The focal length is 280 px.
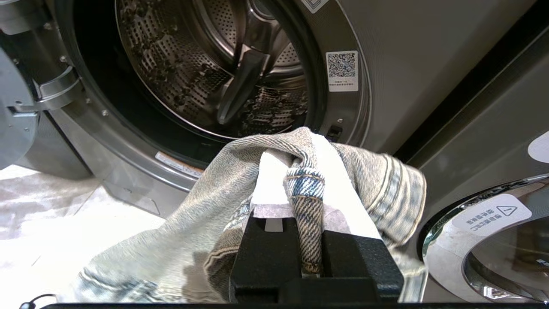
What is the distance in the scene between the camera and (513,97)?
28.3 cm

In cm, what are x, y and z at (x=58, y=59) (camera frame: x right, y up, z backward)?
(-38.8, 16.5, -49.9)

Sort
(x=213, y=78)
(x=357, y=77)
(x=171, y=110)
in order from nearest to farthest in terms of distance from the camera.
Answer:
(x=357, y=77) < (x=171, y=110) < (x=213, y=78)

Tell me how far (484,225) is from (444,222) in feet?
0.178

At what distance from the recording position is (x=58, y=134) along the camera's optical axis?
29.58 inches

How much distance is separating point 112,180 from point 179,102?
30.5cm

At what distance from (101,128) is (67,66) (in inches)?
5.63

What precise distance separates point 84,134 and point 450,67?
2.288ft

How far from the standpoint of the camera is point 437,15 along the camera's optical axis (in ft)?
0.848

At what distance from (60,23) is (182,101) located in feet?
1.054

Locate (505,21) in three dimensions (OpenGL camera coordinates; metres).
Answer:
(0.217, 0.122, -0.260)

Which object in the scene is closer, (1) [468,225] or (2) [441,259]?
(1) [468,225]

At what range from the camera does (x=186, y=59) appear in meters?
0.850

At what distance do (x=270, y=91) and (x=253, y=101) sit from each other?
83mm

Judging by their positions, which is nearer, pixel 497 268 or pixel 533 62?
pixel 533 62

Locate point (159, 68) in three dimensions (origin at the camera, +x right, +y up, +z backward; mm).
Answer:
(-294, 213, -706)

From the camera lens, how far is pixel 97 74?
20.61 inches

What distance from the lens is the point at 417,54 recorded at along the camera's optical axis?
0.963ft

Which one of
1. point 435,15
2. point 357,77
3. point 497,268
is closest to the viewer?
point 435,15

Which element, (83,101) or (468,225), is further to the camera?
(83,101)

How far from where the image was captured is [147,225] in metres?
0.889

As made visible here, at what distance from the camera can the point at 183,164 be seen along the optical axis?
26.08 inches

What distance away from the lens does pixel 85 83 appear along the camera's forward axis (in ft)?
1.752
